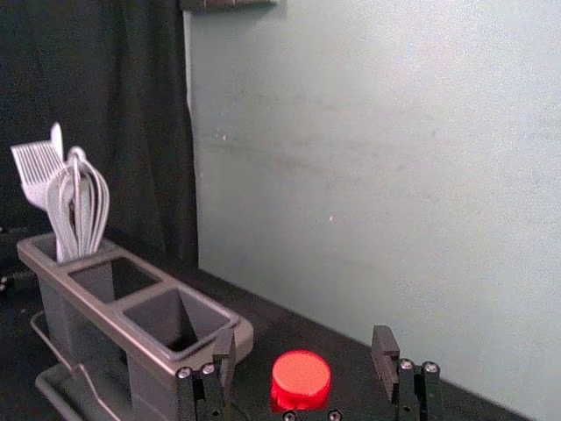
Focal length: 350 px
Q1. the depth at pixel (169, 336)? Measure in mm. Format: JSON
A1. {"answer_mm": 255}

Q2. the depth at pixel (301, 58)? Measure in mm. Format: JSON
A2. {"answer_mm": 728}

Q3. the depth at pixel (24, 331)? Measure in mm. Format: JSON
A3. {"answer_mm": 429}

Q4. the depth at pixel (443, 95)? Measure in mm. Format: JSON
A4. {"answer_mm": 598}

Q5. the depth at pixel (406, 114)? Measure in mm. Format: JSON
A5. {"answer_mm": 641}

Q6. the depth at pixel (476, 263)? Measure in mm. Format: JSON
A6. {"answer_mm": 636}

